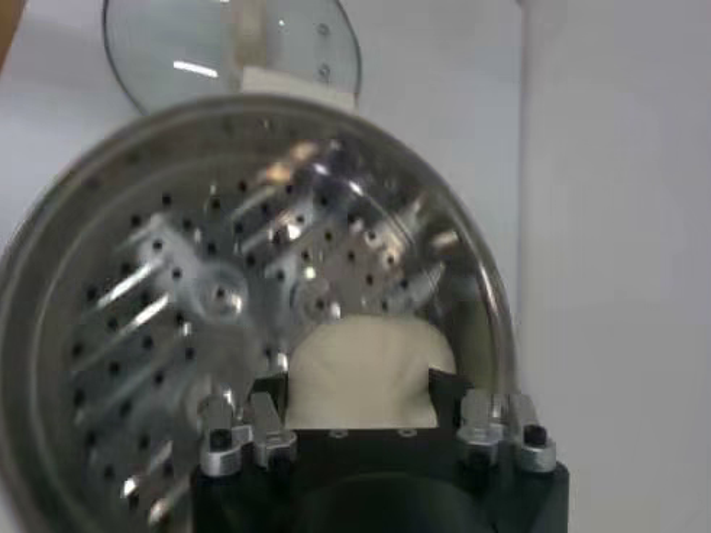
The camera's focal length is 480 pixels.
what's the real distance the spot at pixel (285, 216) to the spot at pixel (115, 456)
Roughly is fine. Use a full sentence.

In the real scene, the spot at pixel (285, 216) and the spot at pixel (115, 456) are separated by 8 inches, point to point.

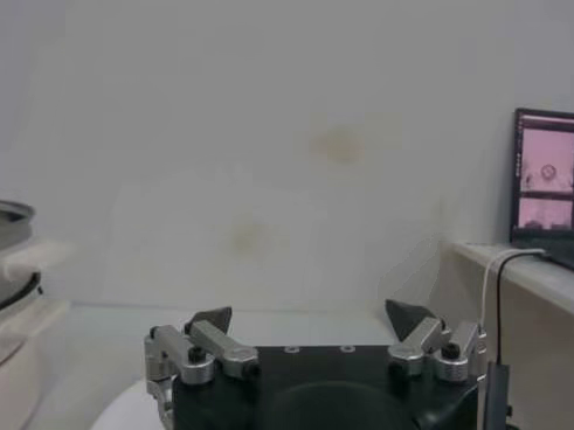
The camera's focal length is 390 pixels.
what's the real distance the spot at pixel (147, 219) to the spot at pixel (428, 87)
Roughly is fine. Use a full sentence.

In the real scene, the spot at pixel (147, 219) and the spot at pixel (428, 87) are separated by 22 inches, point to point.

